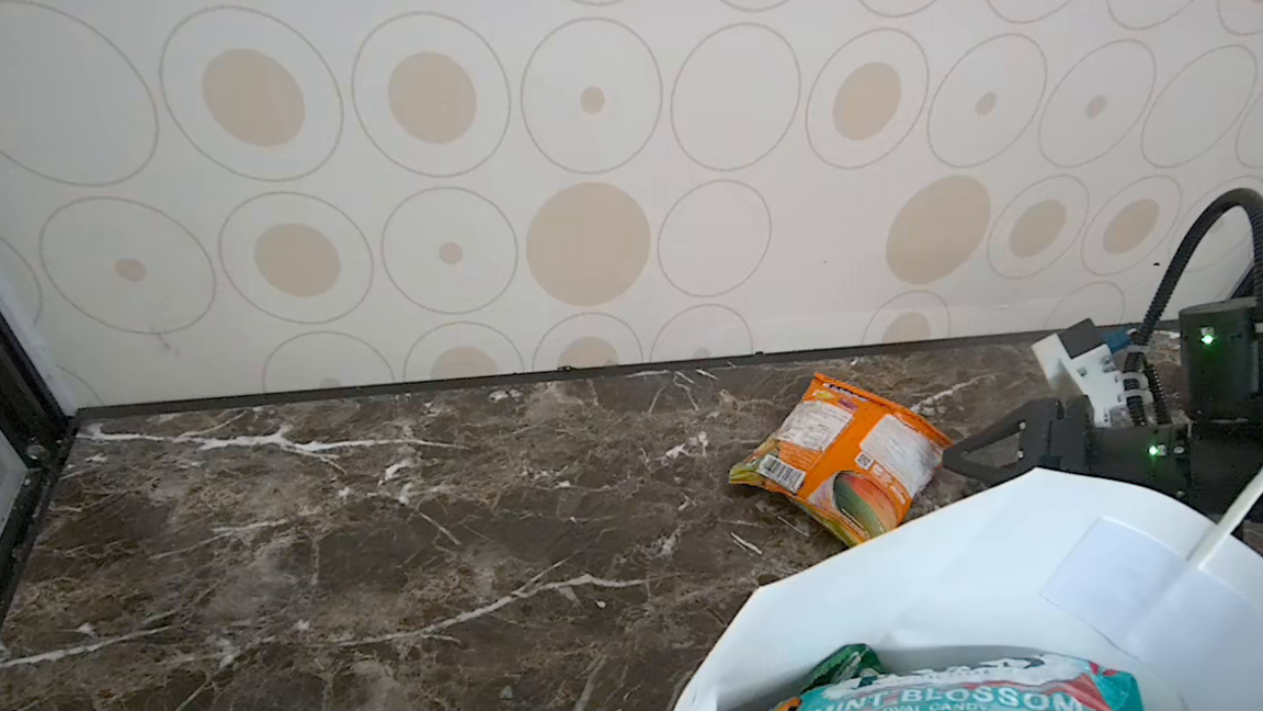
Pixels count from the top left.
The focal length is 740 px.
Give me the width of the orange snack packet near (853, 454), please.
11.6 cm
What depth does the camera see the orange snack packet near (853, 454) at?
57.7 cm
